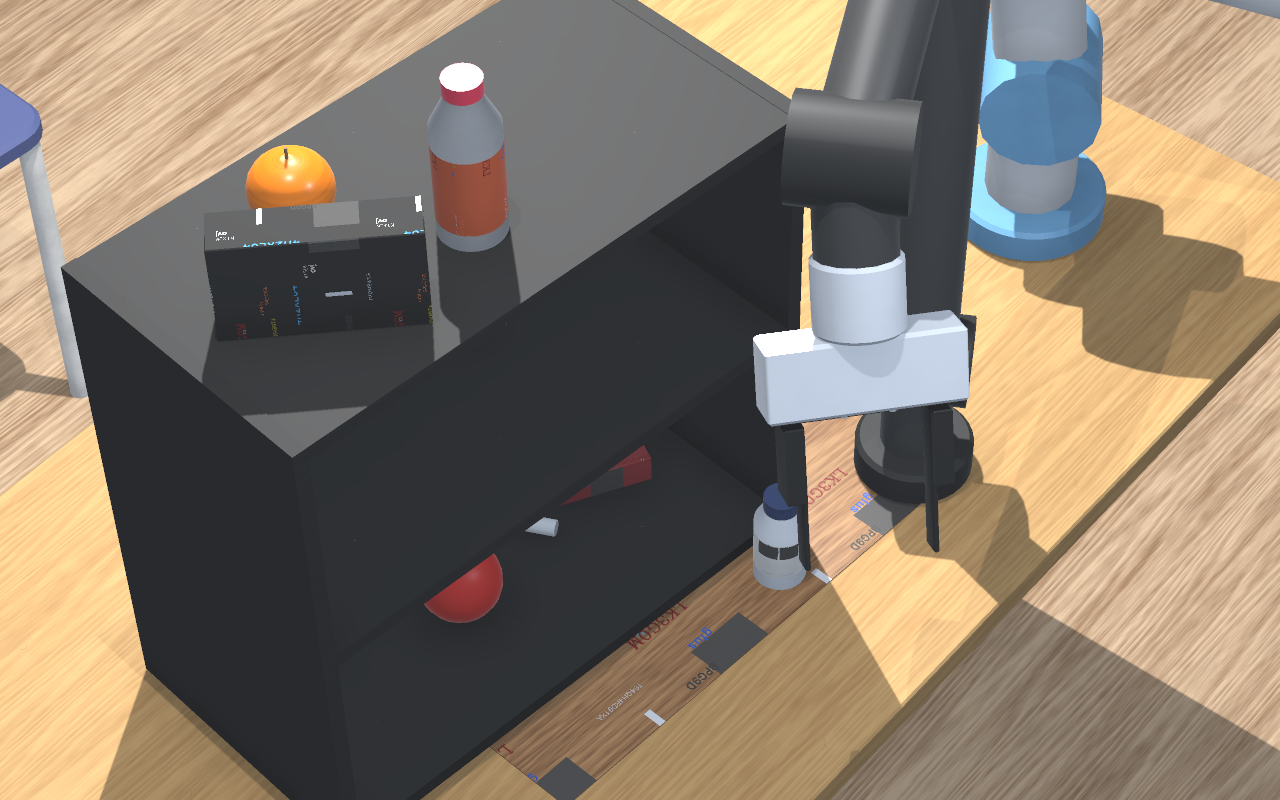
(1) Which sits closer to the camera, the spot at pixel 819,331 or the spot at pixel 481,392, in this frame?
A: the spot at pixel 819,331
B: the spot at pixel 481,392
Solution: A
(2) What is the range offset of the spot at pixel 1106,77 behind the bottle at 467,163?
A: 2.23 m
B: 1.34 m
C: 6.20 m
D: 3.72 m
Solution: A
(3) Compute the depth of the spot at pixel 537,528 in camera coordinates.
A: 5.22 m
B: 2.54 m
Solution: B
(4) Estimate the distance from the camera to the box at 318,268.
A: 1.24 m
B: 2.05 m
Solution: B
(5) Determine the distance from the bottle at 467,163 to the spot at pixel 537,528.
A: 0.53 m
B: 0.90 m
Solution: A
